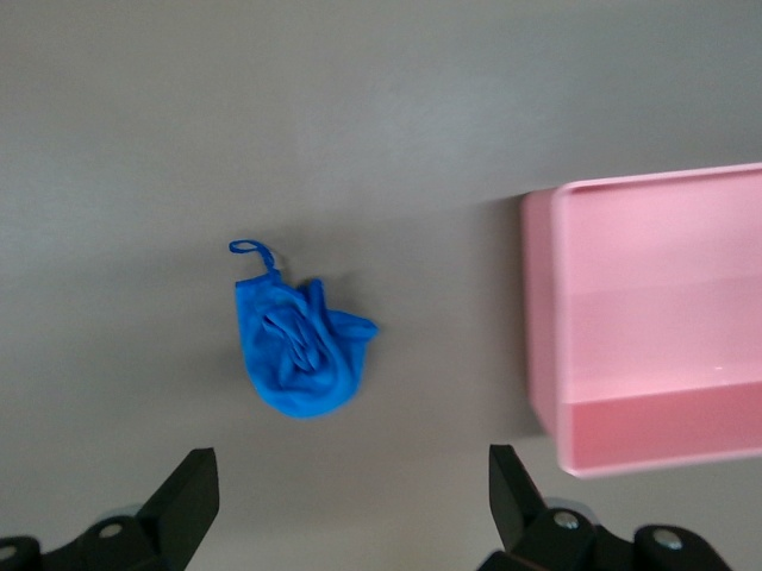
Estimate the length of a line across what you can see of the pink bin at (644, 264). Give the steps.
Physical size: about 25.5 cm
Opposite edges: (641, 176), (653, 466)
Apparent size = sqrt((653 - 641)^2 + (466 - 176)^2) = 290 px
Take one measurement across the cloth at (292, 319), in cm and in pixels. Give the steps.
Physical size: about 11.3 cm
Opposite edges: (253, 382), (317, 280)
Apparent size = sqrt((317 - 253)^2 + (382 - 280)^2) = 120 px
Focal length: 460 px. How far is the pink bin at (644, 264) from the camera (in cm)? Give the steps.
Distance from the camera = focal length * physical size / apparent size = 460 * 25.5 / 290 = 40.4 cm
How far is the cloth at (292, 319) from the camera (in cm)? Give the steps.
Distance from the camera = focal length * physical size / apparent size = 460 * 11.3 / 120 = 43.3 cm
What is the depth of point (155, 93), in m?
0.392
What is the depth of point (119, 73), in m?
0.387
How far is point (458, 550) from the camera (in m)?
0.505
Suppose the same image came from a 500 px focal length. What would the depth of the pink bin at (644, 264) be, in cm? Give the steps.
Distance from the camera = focal length * physical size / apparent size = 500 * 25.5 / 290 = 44.0 cm
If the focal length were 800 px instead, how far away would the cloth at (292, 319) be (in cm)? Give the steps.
Distance from the camera = focal length * physical size / apparent size = 800 * 11.3 / 120 = 75.3 cm
